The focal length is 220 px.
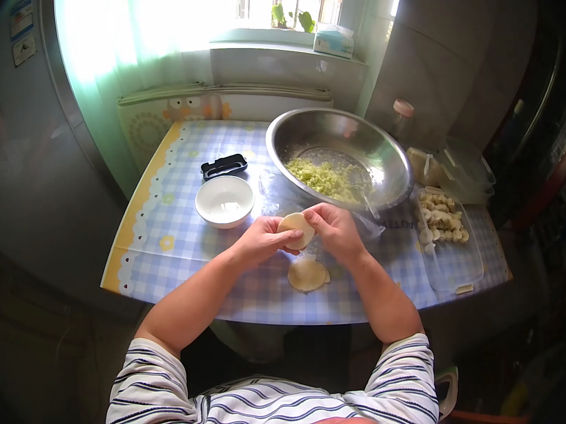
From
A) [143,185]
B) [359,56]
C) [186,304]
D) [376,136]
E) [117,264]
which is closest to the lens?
[186,304]

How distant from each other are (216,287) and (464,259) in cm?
61.7

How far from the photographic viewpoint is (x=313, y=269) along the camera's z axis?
385 millimetres

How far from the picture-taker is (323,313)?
1.148 ft

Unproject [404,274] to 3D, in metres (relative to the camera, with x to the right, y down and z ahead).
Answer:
(0.264, 0.138, 0.405)

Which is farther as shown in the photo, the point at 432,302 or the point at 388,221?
the point at 388,221

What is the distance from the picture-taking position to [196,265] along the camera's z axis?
1.240ft

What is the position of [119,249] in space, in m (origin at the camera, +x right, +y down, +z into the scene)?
(-0.343, 0.082, 0.359)

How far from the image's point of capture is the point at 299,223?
1.172ft

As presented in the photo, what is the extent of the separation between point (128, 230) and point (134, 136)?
489mm

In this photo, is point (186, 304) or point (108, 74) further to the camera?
point (108, 74)

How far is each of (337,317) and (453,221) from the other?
0.42 meters

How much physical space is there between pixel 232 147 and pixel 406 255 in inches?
20.65

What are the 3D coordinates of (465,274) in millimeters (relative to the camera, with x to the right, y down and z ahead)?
(487, 171, 408)

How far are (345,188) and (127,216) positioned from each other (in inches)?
19.92

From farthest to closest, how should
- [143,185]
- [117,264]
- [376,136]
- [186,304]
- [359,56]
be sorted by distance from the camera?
[359,56] > [376,136] > [143,185] > [117,264] > [186,304]

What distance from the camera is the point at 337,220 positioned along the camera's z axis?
336mm

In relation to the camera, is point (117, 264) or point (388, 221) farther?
point (388, 221)

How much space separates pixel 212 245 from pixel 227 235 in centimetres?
3.5

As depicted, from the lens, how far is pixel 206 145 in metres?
0.57

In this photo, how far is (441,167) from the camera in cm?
52.8

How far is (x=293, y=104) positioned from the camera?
61.2cm

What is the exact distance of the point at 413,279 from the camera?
0.40 metres
